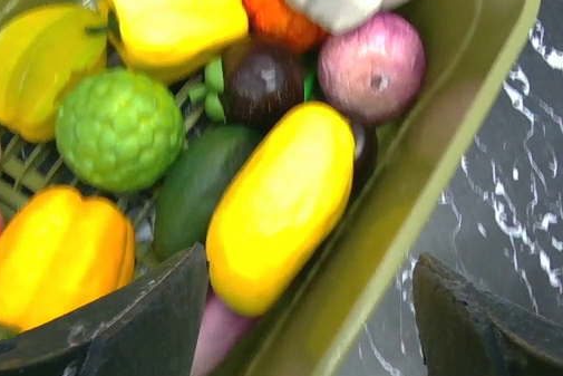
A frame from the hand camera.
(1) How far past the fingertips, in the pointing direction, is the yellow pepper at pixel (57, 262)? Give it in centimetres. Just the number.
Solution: 5.4
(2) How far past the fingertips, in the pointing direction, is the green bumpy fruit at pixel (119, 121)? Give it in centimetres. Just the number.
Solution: 12.3
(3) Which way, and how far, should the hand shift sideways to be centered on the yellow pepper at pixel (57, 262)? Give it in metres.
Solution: 0.133 left
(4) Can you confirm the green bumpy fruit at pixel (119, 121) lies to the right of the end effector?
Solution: no
